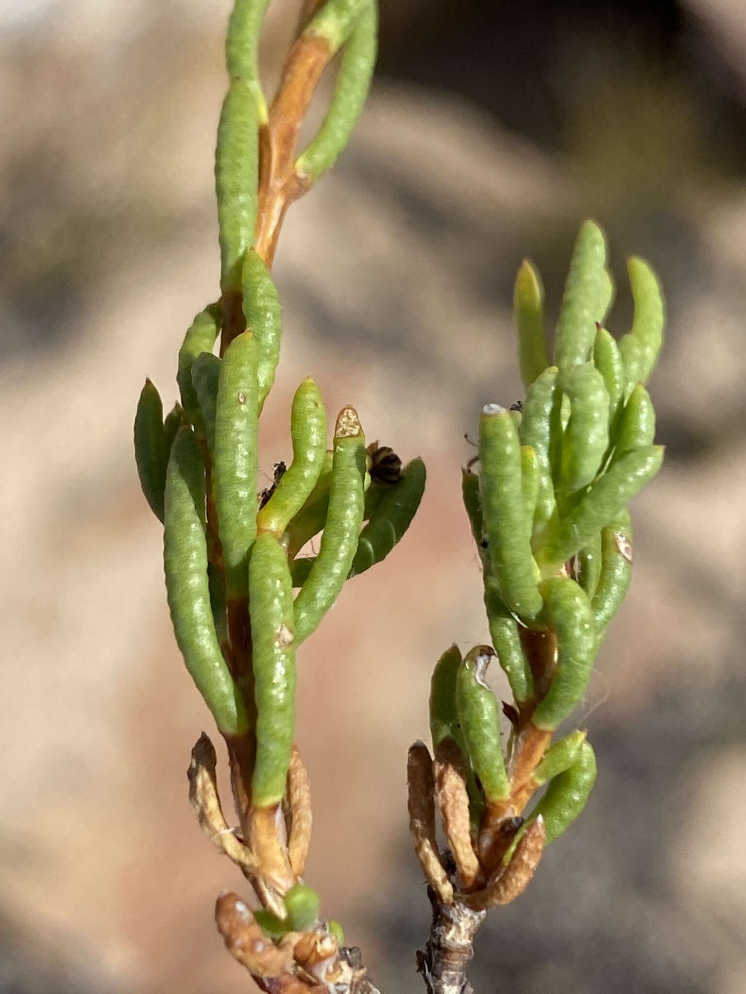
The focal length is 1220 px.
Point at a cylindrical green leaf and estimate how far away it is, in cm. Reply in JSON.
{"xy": [196, 585], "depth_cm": 4.5}
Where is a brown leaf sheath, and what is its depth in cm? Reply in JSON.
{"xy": [425, 819], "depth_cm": 5.0}
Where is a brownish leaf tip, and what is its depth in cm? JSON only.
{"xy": [213, 805], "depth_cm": 4.7}
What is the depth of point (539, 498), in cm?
4.7
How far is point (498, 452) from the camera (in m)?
0.043
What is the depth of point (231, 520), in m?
0.045
